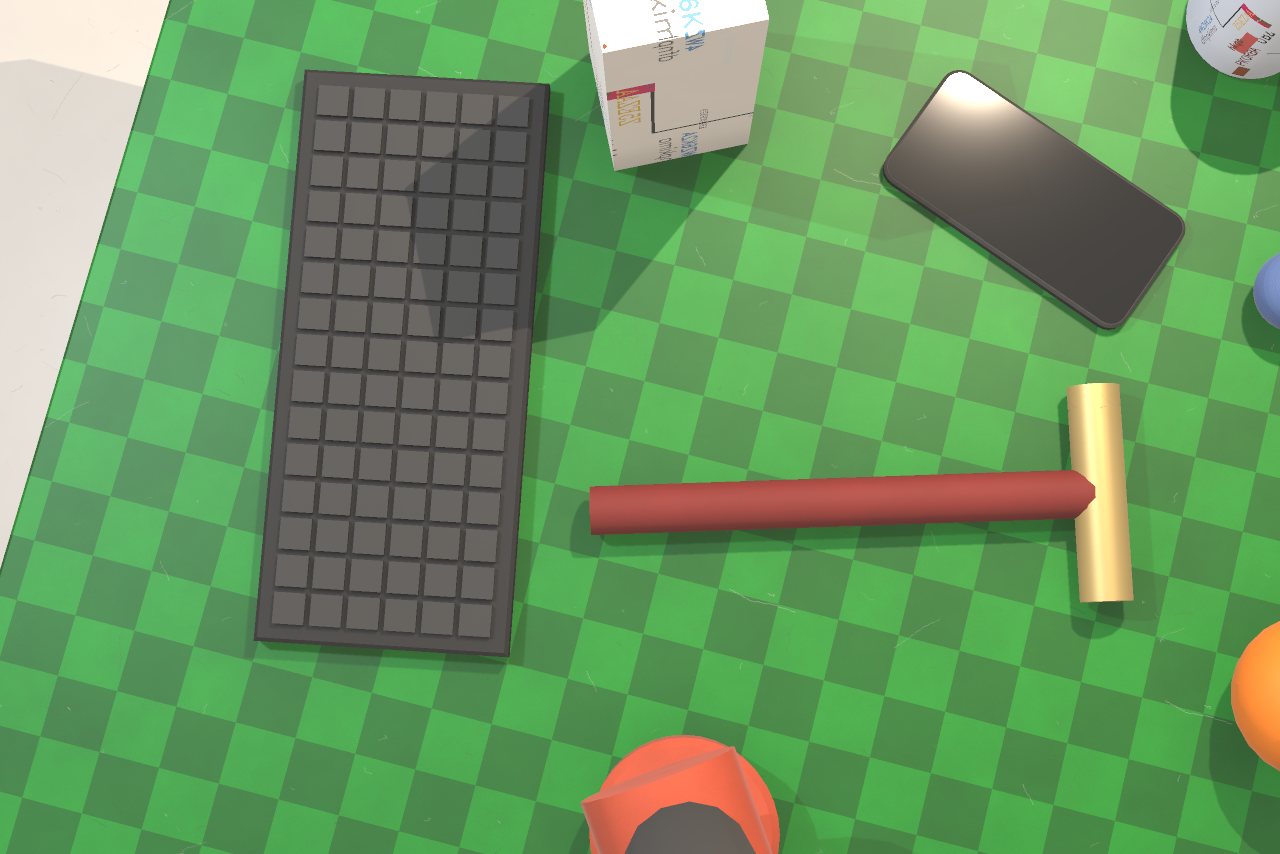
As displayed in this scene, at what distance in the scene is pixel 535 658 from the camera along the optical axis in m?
0.914

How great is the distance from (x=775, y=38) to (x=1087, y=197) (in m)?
0.185

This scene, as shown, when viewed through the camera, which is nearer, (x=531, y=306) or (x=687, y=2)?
(x=687, y=2)

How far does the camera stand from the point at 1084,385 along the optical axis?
0.903 m

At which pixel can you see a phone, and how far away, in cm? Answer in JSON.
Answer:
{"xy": [1034, 199], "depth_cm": 93.1}

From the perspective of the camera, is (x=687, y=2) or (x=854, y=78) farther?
(x=854, y=78)

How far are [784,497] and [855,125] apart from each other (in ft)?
0.677

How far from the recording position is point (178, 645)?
917 millimetres

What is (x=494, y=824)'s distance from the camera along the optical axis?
35.59 inches

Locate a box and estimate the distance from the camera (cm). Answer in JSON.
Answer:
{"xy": [675, 74], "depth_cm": 80.4}

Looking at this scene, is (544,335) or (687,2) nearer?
(687,2)

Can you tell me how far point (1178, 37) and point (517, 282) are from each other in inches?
14.82

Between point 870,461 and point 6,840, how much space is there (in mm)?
484

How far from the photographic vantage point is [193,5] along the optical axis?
0.958m

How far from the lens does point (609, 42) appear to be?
2.476 ft

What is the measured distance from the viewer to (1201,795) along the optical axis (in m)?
0.901

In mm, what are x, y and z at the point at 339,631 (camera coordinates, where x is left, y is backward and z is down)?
(153, -903, 104)

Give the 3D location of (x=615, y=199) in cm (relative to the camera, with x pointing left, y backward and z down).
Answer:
(1.3, -94.2, -12.1)

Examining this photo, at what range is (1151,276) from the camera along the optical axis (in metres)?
0.925
